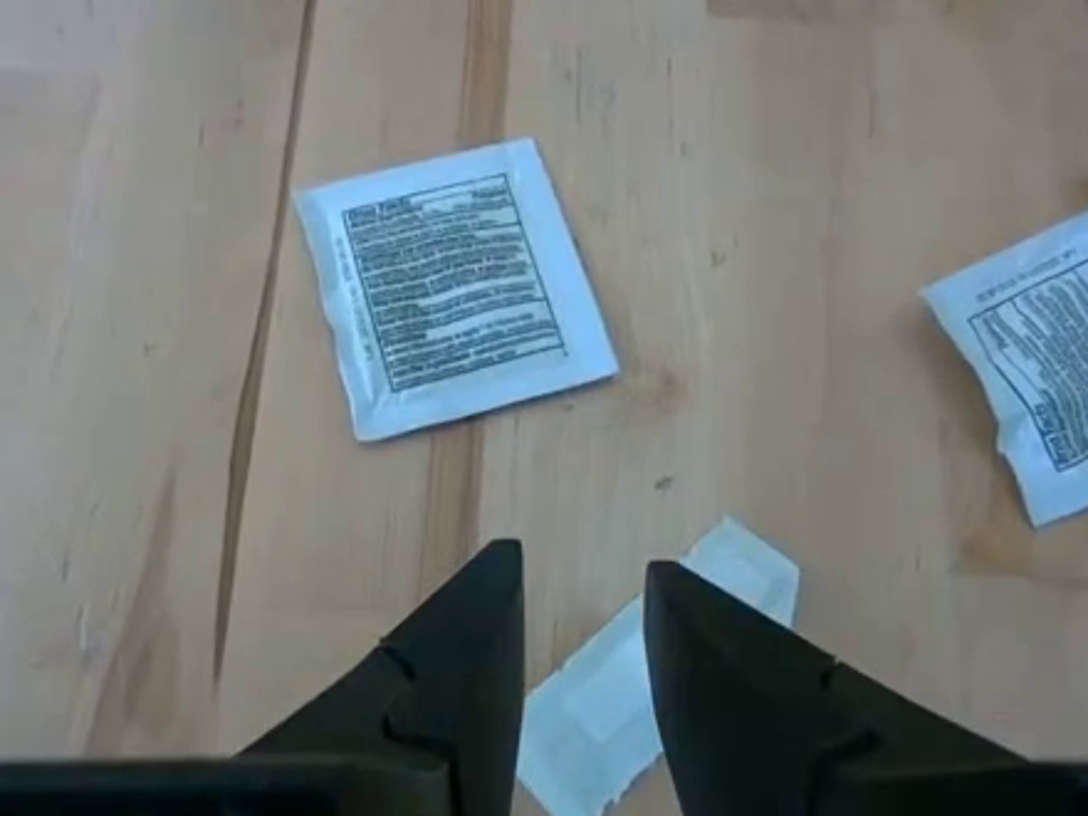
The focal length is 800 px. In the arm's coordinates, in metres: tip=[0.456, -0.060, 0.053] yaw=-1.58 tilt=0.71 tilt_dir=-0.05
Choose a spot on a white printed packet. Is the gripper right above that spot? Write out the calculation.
White printed packet: at (466, 322)
Spot straight below the gripper: (561, 628)
Error right in the picture ≈ -0.018 m
Error up in the picture ≈ 0.058 m
Picture right, in the arm's axes = (cos(yaw), sin(yaw)) = (cos(-1.58), sin(-1.58)) = (-0.009, -1.000)
Picture up, in the arm's axes = (-sin(yaw), cos(yaw)) = (1.000, -0.009)
Move = error right · picture right + error up · picture up = -0.018 · (-0.009, -1.000) + 0.058 · (1.000, -0.009) = (0.058, 0.017) m
Target = tip + move = (0.456, -0.060) + (0.058, 0.017) = (0.514, -0.043) m
Distance to move = √(0.058² + 0.017²) = 0.060 m
Lined up (within 0.02 m)? 0.060 ≥ 0.02, so no
